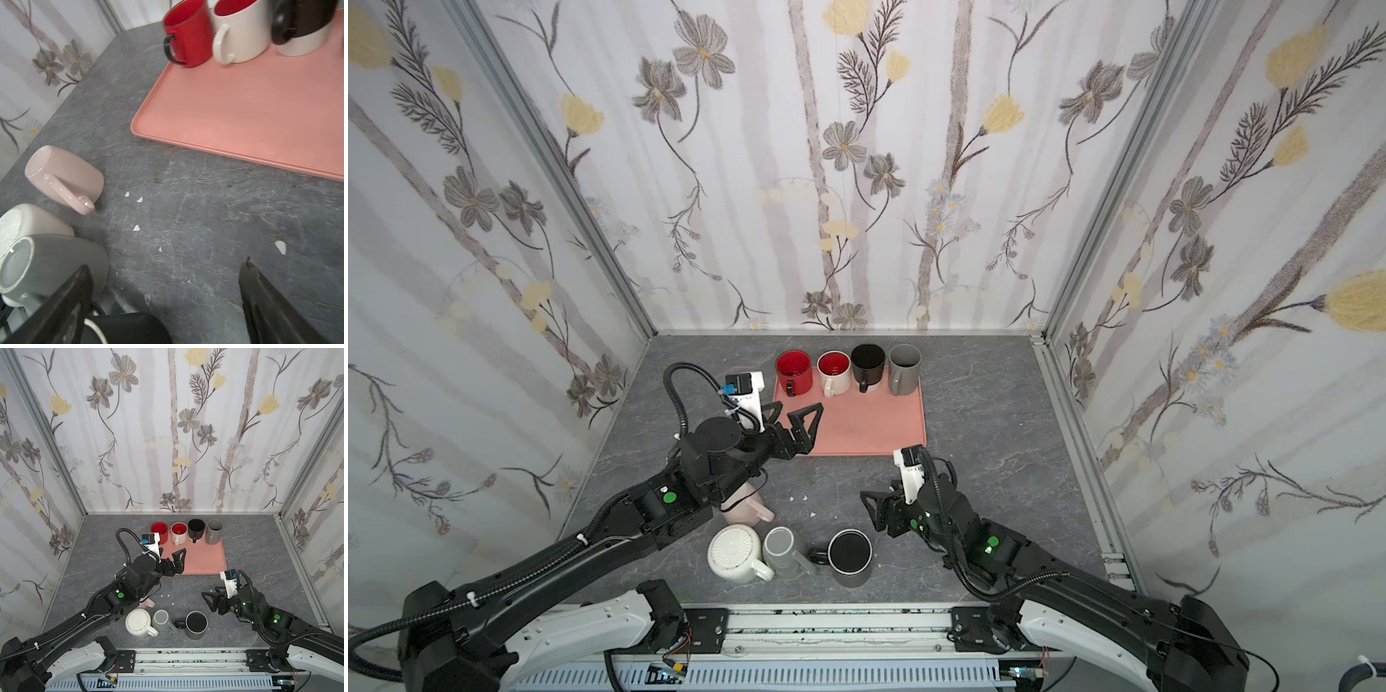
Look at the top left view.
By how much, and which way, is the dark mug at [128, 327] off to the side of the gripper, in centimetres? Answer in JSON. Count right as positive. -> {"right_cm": -2.9}
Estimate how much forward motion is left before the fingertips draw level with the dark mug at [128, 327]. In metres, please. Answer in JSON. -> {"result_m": 0.027}
